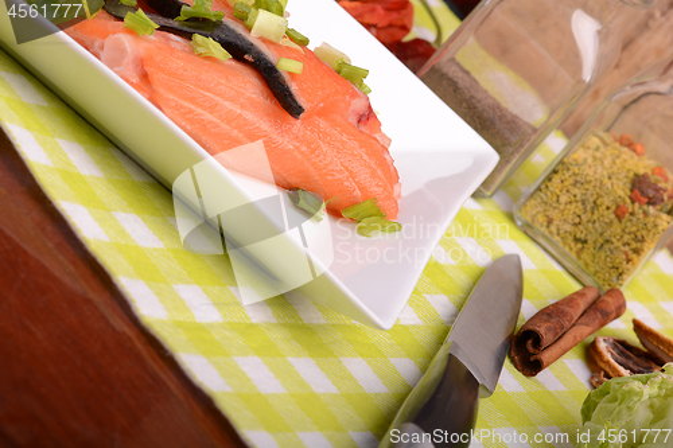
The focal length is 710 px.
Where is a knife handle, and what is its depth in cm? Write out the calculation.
Pixel: (438, 408)
Edge pixels: (407, 447), (467, 369)
Size in pixels = √((467 - 407)² + (447 - 369)²) = 98 px
True size ≈ 3.9 cm
Distance = focal length × true size / size in pixels = 710 × 3.9 / 98 = 28.3 cm
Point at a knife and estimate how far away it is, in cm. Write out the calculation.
Pixel: (463, 365)
Edge pixels: (417, 447), (520, 260)
Size in pixels = √((520 - 417)² + (447 - 260)²) = 213 px
True size ≈ 9.3 cm
Distance = focal length × true size / size in pixels = 710 × 9.3 / 213 = 31.0 cm
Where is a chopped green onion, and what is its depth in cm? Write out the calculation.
Pixel: (362, 210)
Edge pixels: (341, 213), (380, 209)
Size in pixels = √((380 - 341)² + (213 - 209)²) = 39 px
True size ≈ 1.8 cm
Distance = focal length × true size / size in pixels = 710 × 1.8 / 39 = 32.8 cm
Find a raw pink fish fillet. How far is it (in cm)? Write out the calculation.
Pixel: (255, 113)
Edge pixels: (72, 27), (397, 175)
Size in pixels = √((397 - 72)² + (175 - 27)²) = 357 px
True size ≈ 16.0 cm
Distance = focal length × true size / size in pixels = 710 × 16.0 / 357 = 31.8 cm
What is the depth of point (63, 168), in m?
0.29
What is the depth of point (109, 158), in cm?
30.9
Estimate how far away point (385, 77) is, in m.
0.41
